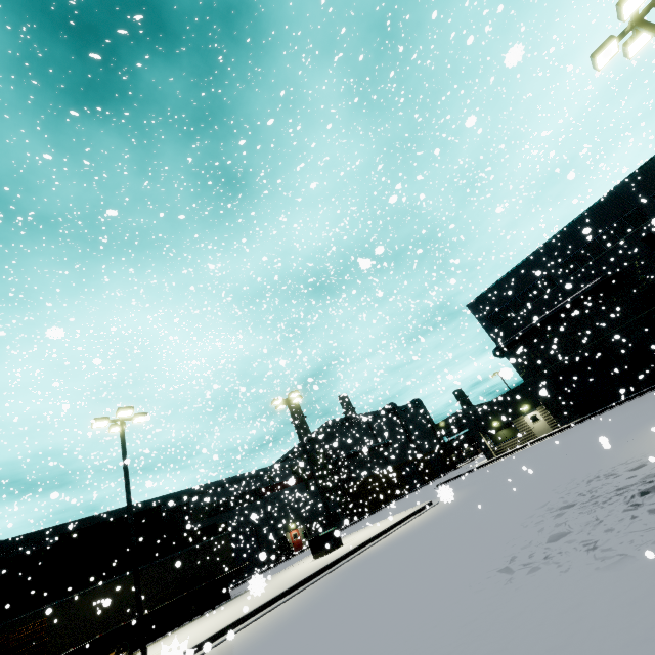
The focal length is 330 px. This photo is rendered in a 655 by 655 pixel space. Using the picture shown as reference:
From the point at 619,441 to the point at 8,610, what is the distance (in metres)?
32.4

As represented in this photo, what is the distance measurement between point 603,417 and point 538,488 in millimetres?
18945

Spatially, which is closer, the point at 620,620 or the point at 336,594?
the point at 620,620

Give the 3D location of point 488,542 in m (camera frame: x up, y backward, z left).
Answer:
(-4.57, -6.94, -3.42)

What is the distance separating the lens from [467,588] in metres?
5.09

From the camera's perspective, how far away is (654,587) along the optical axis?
9.88 ft

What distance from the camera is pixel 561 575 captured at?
4.09m

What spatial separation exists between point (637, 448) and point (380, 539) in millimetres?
11326

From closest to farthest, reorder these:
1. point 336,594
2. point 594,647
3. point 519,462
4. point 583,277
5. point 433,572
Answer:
1. point 594,647
2. point 433,572
3. point 336,594
4. point 519,462
5. point 583,277

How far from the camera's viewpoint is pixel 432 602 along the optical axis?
17.2ft

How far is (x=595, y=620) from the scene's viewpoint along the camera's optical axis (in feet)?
9.74

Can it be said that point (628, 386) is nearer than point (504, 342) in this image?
Yes

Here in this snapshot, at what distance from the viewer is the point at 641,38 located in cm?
1038

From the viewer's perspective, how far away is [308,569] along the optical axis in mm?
15500

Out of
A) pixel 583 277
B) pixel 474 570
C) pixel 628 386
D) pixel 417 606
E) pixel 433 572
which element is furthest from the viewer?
pixel 583 277

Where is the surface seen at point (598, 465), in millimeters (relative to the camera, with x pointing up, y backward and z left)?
(-3855, -9172, -7581)

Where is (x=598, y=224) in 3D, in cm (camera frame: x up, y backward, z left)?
(928, -2956, -2444)

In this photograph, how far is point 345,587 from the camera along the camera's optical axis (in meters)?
9.35

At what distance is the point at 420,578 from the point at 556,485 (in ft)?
16.9

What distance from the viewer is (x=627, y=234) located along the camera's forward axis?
92.3 feet

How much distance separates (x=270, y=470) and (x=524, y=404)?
33.0 metres

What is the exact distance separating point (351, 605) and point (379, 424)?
61570 mm
